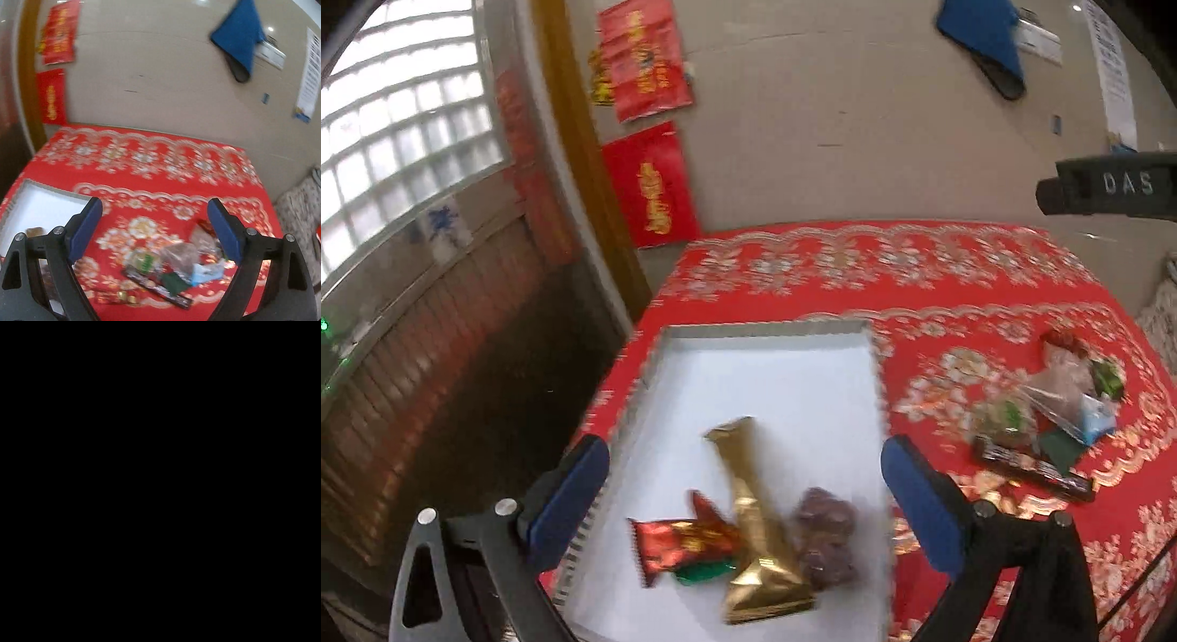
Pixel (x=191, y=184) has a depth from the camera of 43 cm.
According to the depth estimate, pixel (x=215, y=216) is 10 cm from the camera.
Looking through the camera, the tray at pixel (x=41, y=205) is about 28 cm away.
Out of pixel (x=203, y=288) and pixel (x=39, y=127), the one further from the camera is pixel (x=39, y=127).
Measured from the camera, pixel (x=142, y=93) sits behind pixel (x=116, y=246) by 27 cm.
